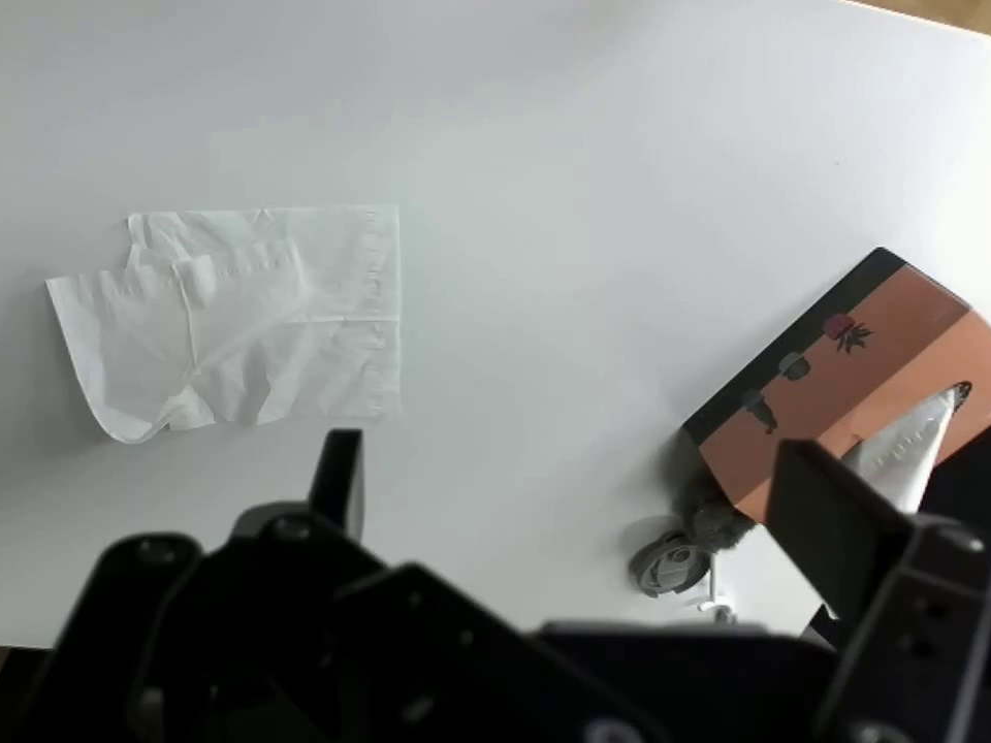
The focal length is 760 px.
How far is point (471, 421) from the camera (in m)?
0.741
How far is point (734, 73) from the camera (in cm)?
57.8
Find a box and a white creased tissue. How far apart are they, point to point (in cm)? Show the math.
Box: at (890, 342), depth ≈ 61.0 cm
White creased tissue: at (238, 331), depth ≈ 65.8 cm
Difference in the image plane ≈ 53.6 cm
Depth difference = 65.8 - 61.0 = 4.8 cm
Distance = √(difference in the image plane² + depth difference²) = √(53.6² + 4.8²) = 53.8 cm
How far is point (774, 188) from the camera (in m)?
0.632
